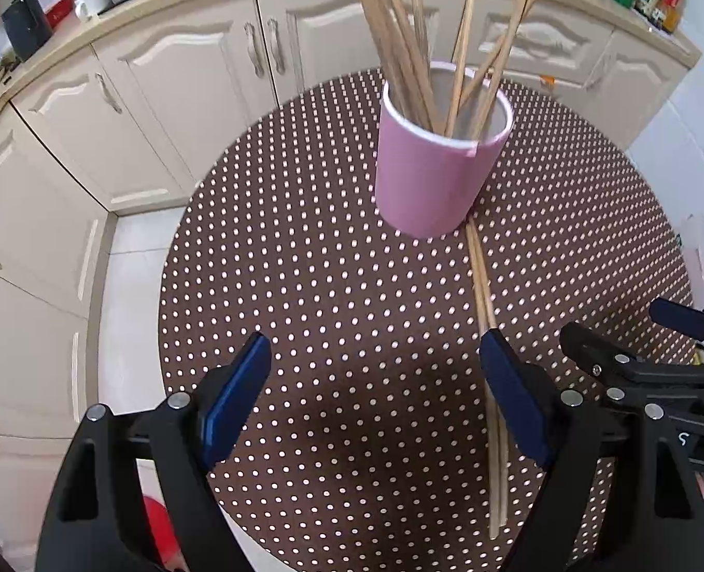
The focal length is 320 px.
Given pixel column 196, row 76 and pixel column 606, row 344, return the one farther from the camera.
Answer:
That would be pixel column 196, row 76.
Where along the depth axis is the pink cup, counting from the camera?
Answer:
Close to 0.173 m.
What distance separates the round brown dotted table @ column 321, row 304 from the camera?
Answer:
0.231 m or so.
